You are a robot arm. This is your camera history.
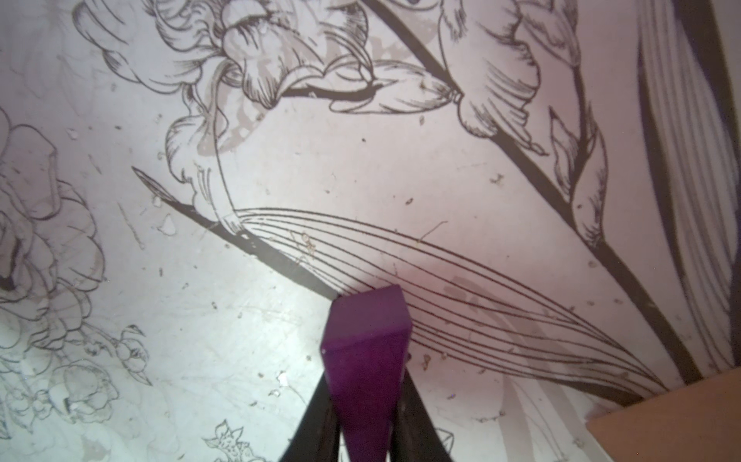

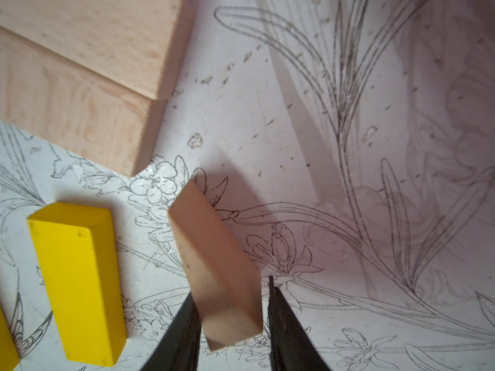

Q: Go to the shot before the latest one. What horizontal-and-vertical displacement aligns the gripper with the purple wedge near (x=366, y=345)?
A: You'd go 0.0 centimetres to the right and 3.0 centimetres up.
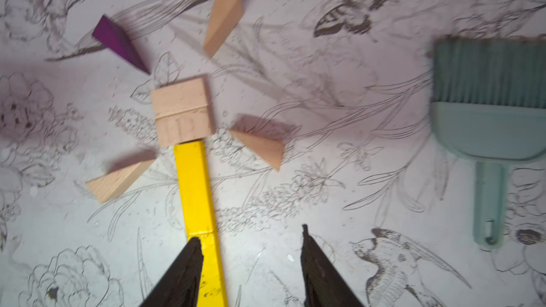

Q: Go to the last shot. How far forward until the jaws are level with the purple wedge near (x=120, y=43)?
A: Approx. 16.2 centimetres.
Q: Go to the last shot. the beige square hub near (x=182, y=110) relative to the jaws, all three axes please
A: Move the gripper 7.5 centimetres to the left, 1.0 centimetres up and 14.3 centimetres forward.
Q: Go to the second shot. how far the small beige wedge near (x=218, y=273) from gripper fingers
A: 2.9 centimetres away.
